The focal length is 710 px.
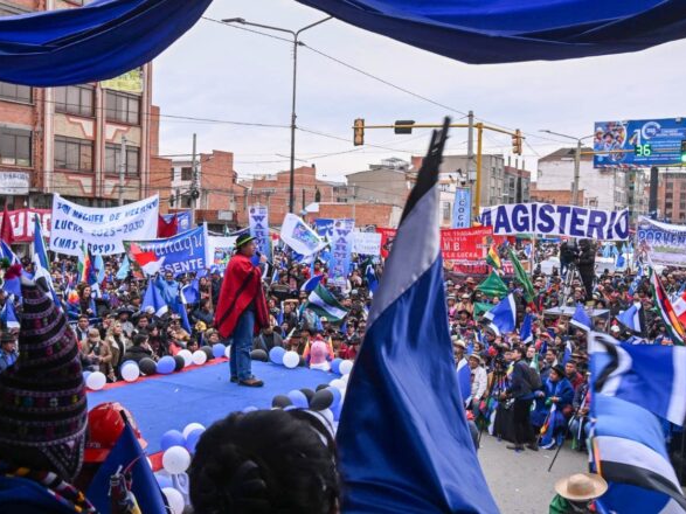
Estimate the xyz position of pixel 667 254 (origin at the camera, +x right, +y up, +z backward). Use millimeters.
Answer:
(8958, 80, -20259)

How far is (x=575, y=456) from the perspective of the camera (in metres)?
11.5

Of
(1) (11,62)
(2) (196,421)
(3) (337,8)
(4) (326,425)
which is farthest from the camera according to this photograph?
(2) (196,421)

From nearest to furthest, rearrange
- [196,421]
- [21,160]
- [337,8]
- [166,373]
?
[337,8], [196,421], [166,373], [21,160]

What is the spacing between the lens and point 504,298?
49.2ft

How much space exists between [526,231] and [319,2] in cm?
1623

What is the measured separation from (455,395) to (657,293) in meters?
10.4

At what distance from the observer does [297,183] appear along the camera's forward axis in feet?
226

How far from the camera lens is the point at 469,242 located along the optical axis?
17902 mm

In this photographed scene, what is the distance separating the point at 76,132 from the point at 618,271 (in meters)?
26.4

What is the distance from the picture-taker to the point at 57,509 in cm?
179

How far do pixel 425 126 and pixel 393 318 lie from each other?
717 inches

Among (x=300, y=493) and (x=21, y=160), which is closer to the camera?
(x=300, y=493)

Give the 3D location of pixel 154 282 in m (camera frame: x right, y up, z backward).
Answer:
(-4.07, -0.54, -15.24)

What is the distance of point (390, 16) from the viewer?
11.0 ft

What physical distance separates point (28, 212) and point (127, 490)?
1454 cm

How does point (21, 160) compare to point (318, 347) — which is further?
point (21, 160)

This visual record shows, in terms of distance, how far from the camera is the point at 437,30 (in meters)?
3.38

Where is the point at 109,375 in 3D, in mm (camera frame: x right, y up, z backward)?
(-3329, -1690, -10003)

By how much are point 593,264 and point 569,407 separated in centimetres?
1167

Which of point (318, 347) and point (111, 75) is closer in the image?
point (111, 75)

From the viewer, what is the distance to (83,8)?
4321 millimetres

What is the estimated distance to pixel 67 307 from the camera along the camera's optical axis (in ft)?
47.8
